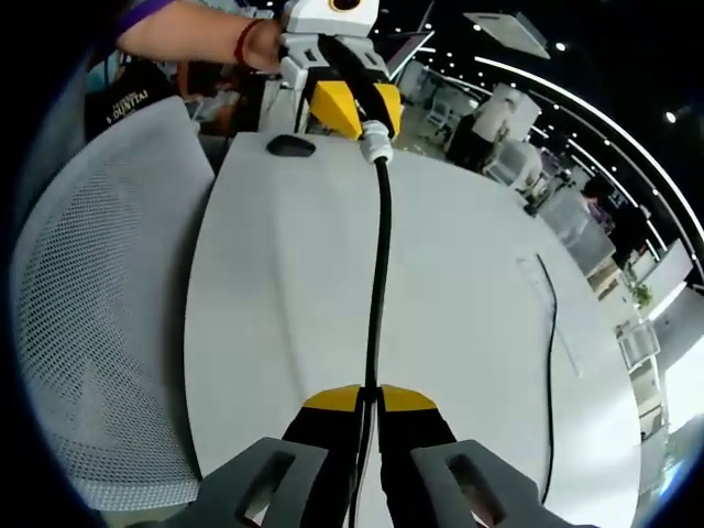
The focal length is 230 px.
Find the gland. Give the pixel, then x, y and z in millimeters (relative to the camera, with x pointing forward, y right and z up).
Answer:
(374,136), at (121, 7, 81)

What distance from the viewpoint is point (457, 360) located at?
23.1cm

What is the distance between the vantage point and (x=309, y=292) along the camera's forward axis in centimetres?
23.0

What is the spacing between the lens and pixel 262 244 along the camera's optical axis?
0.814 feet

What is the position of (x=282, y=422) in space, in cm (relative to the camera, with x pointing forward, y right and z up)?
(14.4, -6.2, -11.5)

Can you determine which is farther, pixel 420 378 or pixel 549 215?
pixel 549 215

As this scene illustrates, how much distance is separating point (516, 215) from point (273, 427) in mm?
849

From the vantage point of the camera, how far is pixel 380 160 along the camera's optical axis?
0.398ft

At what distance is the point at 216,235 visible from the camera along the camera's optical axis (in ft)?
0.766

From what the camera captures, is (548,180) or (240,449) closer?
(240,449)

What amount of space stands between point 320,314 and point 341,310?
0.022m

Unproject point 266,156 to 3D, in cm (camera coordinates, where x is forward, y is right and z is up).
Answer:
(38.0, -18.5, 22.6)

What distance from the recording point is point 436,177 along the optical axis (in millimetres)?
565

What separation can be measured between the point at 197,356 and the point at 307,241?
0.589ft

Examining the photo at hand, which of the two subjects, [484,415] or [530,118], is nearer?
[484,415]

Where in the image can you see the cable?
(377, 275)

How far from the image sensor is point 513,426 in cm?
18.9

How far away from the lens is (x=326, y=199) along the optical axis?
0.341 meters

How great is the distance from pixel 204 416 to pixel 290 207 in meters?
0.273
